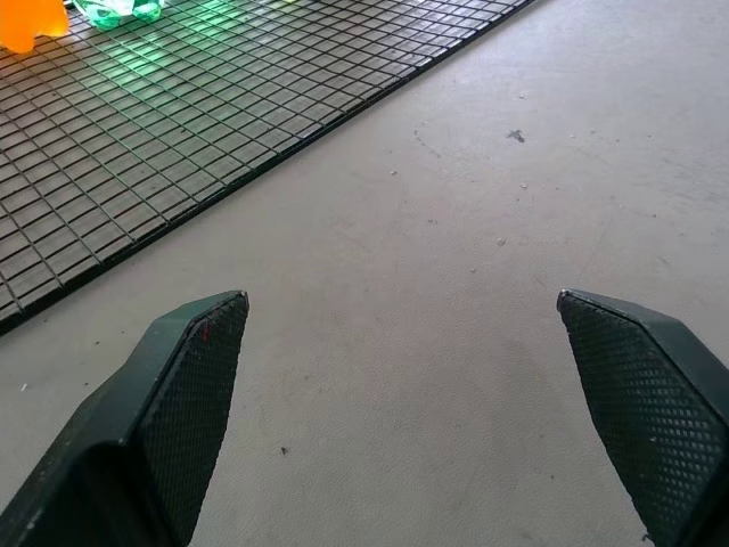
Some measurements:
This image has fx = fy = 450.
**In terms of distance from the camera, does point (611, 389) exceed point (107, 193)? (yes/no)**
no

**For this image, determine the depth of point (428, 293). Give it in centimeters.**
The camera is 15.4 cm from point (428, 293).

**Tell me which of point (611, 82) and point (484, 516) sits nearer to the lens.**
Should be point (484, 516).

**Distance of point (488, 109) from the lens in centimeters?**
22.3 cm.

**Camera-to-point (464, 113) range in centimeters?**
About 22.3 cm.

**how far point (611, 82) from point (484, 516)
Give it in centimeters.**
Roughly 22.7 cm in a straight line.

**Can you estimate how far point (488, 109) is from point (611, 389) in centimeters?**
17.6 cm or so.

